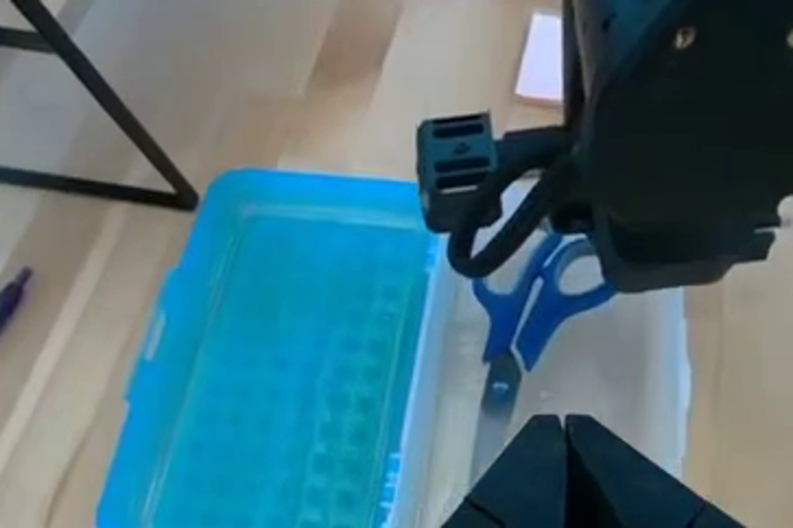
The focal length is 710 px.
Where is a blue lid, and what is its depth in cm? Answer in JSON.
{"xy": [252, 474], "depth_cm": 36.0}
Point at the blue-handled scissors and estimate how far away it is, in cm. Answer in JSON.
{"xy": [523, 321], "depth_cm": 38.1}
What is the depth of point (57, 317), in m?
0.405
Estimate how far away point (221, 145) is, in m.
0.457
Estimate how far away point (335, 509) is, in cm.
35.3
